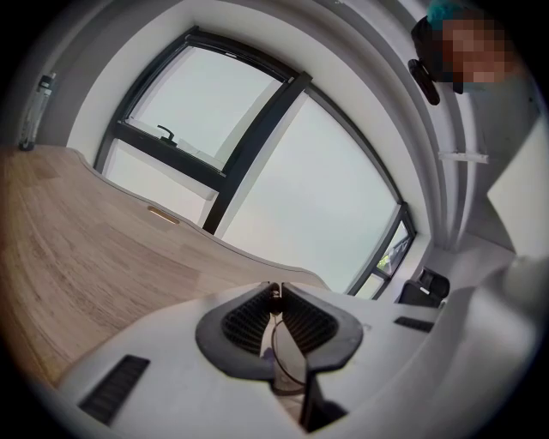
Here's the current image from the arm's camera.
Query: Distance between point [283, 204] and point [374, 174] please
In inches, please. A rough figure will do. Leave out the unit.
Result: 37
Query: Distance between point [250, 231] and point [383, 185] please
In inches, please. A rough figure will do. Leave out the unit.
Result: 54
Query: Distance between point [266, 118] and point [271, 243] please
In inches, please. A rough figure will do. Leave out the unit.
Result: 31
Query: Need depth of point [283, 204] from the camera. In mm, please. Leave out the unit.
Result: 857
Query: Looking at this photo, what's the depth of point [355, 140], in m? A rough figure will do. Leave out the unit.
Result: 0.87
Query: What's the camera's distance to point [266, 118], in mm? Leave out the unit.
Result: 595
